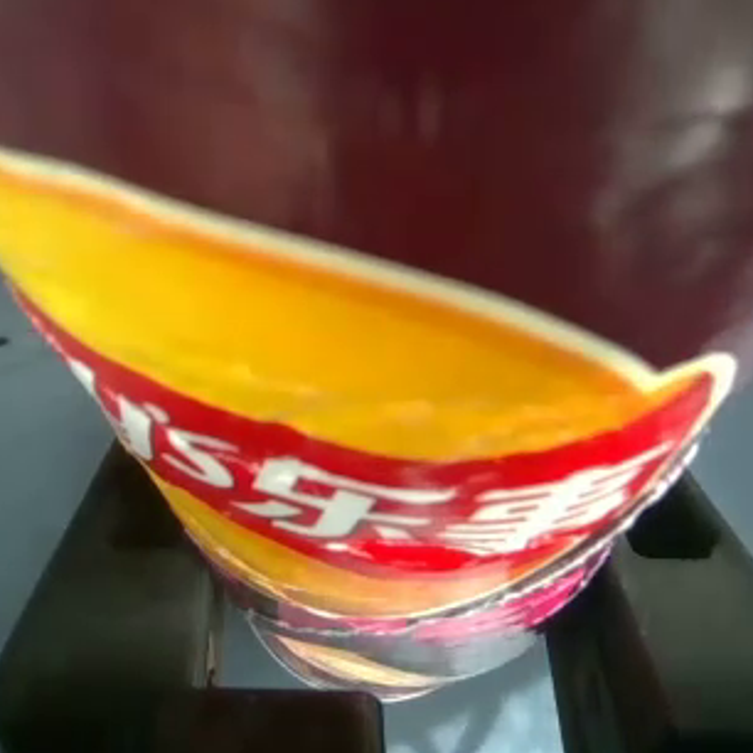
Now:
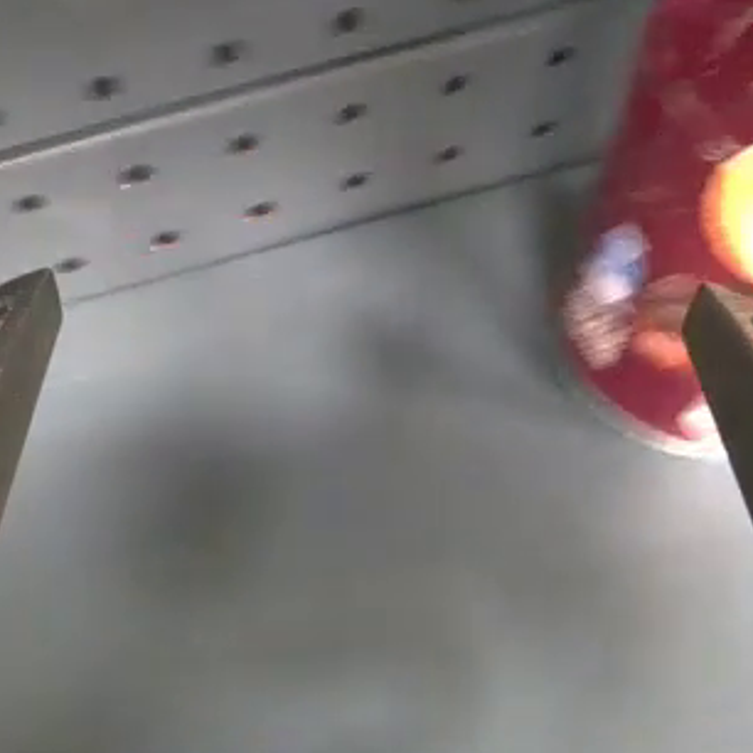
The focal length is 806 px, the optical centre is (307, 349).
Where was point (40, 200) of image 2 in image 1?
out of view
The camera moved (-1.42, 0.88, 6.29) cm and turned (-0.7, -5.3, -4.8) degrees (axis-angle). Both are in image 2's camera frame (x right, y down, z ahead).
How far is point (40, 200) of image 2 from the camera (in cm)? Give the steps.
Same point in image 1: out of view, so can't triangulate
Depth ≈ 17.8 cm
